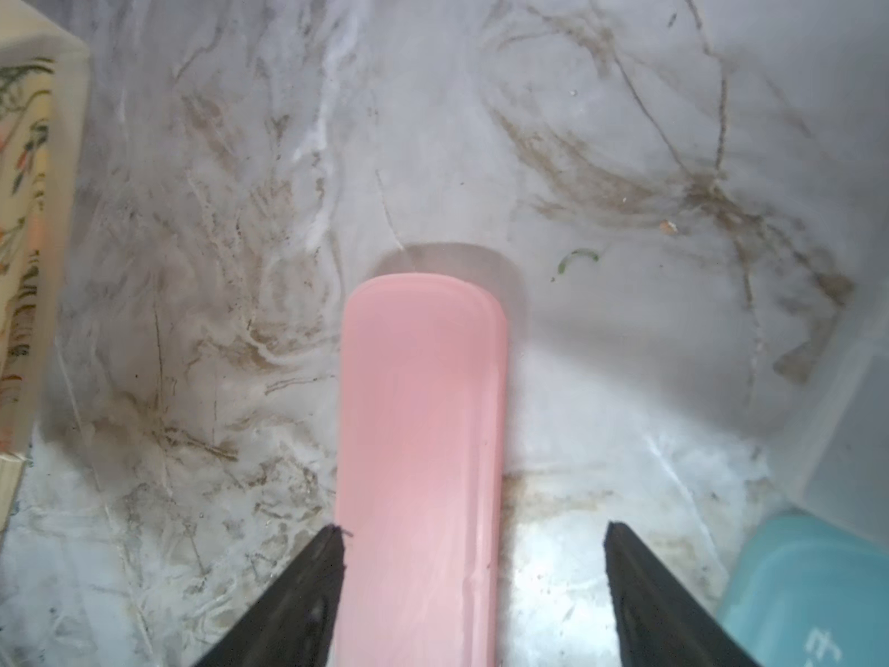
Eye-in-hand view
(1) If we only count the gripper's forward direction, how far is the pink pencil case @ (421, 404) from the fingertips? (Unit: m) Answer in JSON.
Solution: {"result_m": 0.062}
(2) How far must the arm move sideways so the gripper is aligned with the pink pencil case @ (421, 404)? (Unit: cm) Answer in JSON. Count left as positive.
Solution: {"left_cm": 2.3}
